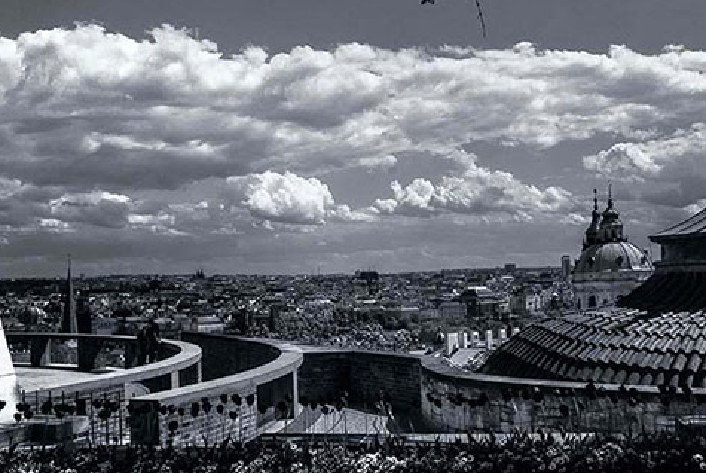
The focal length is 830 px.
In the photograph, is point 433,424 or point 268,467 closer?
point 268,467

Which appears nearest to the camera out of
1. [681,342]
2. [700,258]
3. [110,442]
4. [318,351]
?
[110,442]

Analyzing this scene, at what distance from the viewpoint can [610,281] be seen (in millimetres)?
73701

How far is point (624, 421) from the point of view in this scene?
1087cm

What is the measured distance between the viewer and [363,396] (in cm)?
2083

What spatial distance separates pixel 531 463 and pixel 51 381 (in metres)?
10.2

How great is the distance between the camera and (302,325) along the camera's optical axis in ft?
136

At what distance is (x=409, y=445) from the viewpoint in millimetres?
9474

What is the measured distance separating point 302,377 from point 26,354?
420 inches

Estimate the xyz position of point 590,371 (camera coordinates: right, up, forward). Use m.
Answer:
(4.17, -2.36, 14.61)

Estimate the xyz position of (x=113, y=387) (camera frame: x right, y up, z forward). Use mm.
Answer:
(-3812, -2408, 13220)

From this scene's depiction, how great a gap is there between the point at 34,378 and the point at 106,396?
4.63 meters

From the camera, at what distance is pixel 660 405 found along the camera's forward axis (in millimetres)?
10874

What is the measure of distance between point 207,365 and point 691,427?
20.7 metres

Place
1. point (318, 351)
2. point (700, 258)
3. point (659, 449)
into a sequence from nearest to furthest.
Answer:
point (659, 449), point (700, 258), point (318, 351)

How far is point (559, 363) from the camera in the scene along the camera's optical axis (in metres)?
15.5

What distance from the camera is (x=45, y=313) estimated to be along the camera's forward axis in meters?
57.6

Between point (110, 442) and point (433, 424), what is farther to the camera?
point (433, 424)

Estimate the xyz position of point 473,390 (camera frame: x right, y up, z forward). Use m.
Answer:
(1.86, -2.38, 12.83)

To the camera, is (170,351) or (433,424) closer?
(433,424)

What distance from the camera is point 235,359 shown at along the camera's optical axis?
83.9ft

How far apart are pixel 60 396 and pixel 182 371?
4597mm

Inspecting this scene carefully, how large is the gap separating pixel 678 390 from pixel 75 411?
819 centimetres
